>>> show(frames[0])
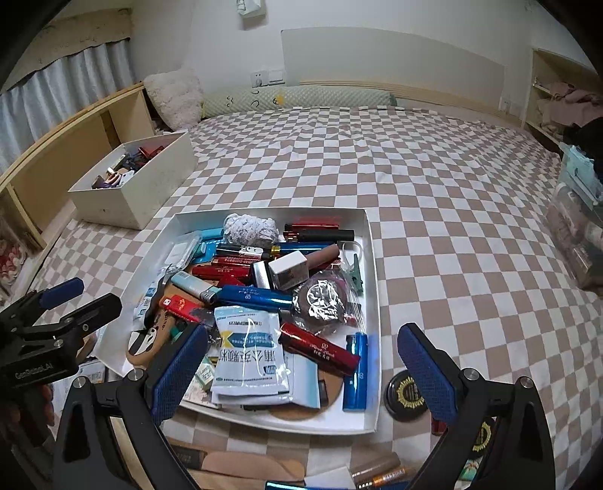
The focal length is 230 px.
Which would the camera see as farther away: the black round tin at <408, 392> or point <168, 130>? point <168, 130>
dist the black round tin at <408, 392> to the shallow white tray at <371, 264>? 14.3 cm
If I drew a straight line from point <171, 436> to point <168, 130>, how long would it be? 111.0 cm
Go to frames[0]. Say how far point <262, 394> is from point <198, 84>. 132.6 cm
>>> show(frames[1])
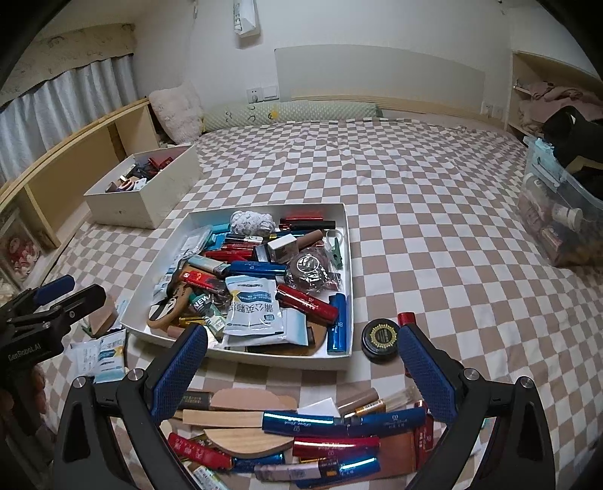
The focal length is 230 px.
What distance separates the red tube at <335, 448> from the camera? 15.8 cm
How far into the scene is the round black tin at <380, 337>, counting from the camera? 24.4 cm
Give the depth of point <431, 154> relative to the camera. 61.5 cm
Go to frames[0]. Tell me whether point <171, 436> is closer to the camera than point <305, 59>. yep
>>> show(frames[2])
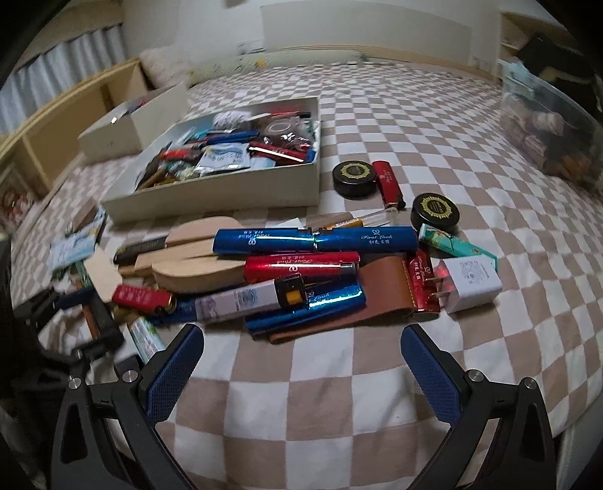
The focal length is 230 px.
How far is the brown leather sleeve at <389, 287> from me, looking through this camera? 14.9 cm
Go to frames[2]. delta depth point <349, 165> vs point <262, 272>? 8.1 cm
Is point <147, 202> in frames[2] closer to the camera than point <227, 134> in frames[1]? yep
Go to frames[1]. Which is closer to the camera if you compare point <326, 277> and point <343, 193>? point <326, 277>
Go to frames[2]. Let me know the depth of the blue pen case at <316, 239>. 17.1 cm
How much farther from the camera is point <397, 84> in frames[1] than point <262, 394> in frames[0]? 71.0 cm
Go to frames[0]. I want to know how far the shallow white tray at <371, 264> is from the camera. 25.2 cm
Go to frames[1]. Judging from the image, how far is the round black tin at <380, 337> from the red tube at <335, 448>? 13.3 cm
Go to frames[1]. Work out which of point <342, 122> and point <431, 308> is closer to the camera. point <431, 308>
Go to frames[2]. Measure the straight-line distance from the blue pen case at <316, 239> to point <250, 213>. 10.0 cm
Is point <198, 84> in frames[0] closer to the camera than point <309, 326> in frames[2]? nope
